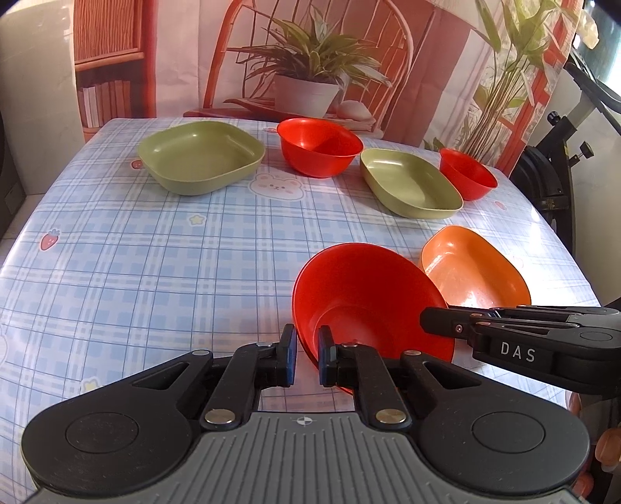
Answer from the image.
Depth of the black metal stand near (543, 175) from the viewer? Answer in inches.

28.0 inches

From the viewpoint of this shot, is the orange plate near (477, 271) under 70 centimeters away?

Yes

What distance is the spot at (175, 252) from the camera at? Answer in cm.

25.8 centimeters

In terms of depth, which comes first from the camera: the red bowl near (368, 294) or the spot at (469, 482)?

The spot at (469, 482)

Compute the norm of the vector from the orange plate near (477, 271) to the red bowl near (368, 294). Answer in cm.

19.9 centimeters

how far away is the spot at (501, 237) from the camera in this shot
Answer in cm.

39.9 centimeters

